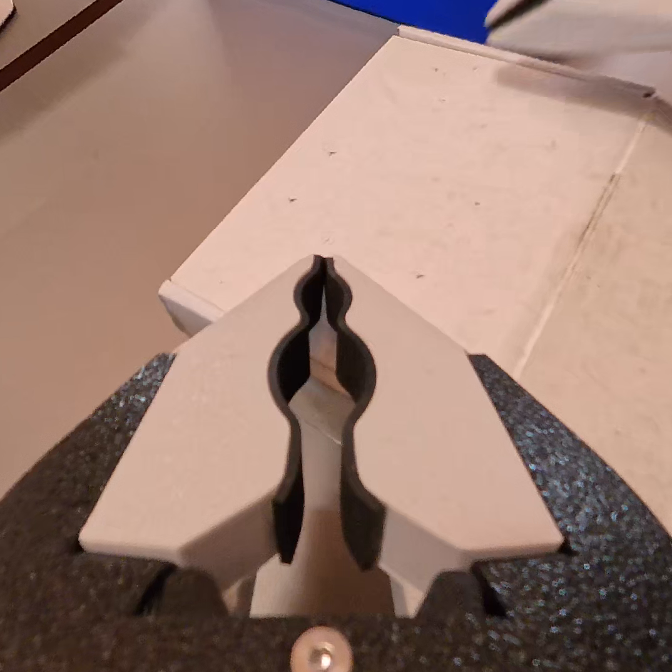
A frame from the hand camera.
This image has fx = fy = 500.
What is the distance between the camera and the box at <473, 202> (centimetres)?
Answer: 16.0 cm.
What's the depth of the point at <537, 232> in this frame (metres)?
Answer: 0.154 m.
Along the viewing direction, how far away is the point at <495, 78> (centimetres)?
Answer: 18.8 cm.
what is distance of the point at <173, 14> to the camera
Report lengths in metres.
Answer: 0.334 m.
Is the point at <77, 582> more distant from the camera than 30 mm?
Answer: Yes.
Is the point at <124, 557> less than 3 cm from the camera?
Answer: No.
